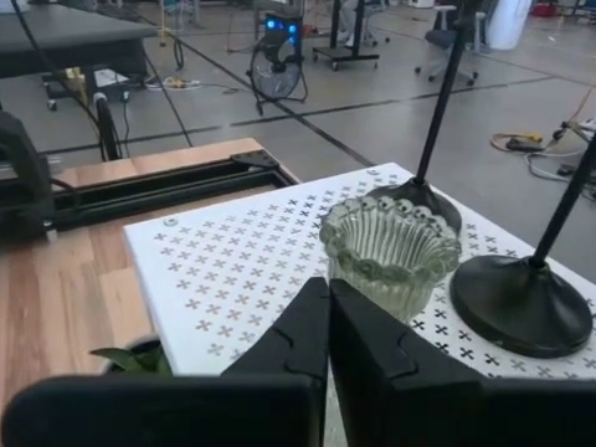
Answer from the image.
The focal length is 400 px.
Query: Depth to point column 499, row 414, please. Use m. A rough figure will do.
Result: 0.04 m
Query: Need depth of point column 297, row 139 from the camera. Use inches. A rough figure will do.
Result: 112 in
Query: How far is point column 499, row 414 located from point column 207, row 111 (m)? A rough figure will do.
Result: 3.40 m
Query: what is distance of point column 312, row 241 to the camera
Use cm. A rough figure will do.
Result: 26 cm
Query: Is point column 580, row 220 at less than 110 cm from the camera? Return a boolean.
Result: False
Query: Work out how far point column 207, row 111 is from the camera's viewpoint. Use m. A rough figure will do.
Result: 3.22 m
